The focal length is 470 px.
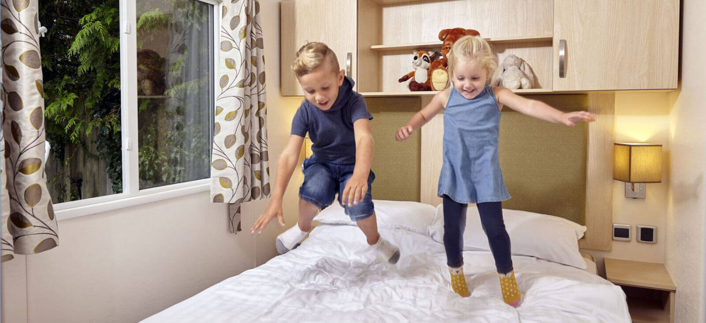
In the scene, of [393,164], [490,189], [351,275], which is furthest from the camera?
[393,164]

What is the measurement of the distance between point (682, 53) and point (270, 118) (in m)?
2.23

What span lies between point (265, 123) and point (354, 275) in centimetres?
110

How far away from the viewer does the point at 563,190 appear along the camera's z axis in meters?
2.64

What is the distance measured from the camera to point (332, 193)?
178 cm

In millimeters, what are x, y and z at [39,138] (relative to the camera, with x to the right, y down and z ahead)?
(-1034, -77, 1541)

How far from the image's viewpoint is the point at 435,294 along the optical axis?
5.81 ft

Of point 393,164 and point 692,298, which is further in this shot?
point 393,164

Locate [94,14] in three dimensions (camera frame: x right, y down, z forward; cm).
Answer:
(-108, -61, 196)

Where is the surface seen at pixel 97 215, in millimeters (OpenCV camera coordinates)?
(-1029, 218, 1883)

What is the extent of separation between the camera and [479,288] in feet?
6.24

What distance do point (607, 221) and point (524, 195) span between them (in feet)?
1.50

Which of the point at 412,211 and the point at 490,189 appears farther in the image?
the point at 412,211

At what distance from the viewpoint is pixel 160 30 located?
2312 mm

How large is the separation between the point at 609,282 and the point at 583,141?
2.79 feet

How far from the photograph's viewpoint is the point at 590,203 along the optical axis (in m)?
2.62

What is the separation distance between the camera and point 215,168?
2434 mm

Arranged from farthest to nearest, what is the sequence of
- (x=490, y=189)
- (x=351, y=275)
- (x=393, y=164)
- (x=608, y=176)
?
(x=393, y=164), (x=608, y=176), (x=351, y=275), (x=490, y=189)

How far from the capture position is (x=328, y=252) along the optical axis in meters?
2.35

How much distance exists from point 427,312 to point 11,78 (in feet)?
5.16

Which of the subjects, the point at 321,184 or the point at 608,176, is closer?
the point at 321,184

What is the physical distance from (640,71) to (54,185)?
2624mm

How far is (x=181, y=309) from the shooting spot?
63.2 inches
